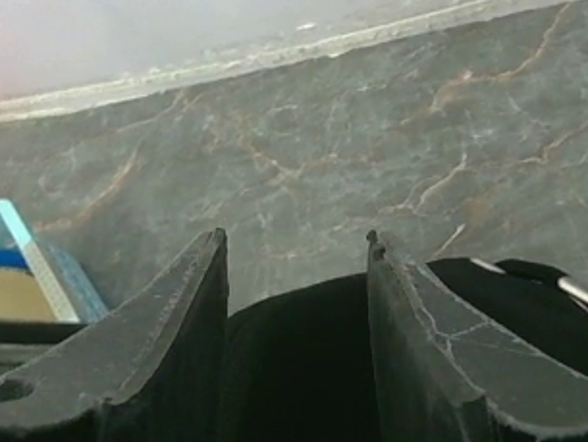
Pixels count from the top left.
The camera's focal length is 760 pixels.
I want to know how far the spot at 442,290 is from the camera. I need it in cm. The camera is 11.1 centimeters from the spot at 442,290.
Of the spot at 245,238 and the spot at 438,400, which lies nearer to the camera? The spot at 438,400 is closest.
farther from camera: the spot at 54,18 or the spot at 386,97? The spot at 54,18 is the more distant one.
